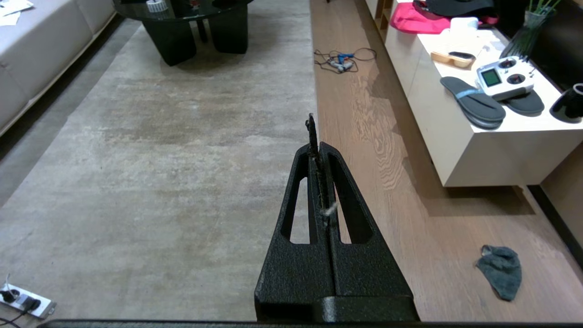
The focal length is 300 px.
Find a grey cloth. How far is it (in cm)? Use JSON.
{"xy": [498, 263], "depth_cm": 101.2}
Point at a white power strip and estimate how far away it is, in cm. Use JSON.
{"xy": [43, 311], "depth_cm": 99.1}
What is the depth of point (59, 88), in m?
1.845
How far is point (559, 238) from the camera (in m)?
1.113
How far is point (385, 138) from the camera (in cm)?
148.2
